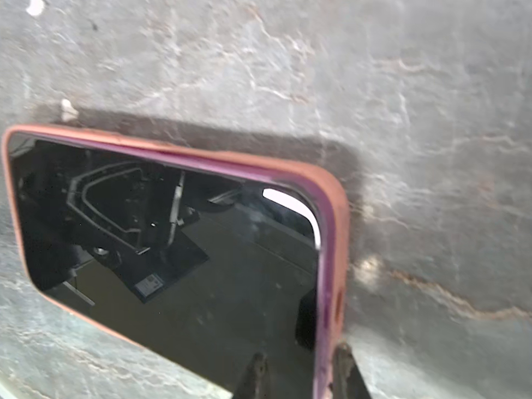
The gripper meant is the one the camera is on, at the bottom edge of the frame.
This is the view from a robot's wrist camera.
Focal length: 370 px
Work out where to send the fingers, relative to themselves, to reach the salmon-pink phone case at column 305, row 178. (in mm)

Right by 3 mm, up by 39 mm and forward by 26 mm

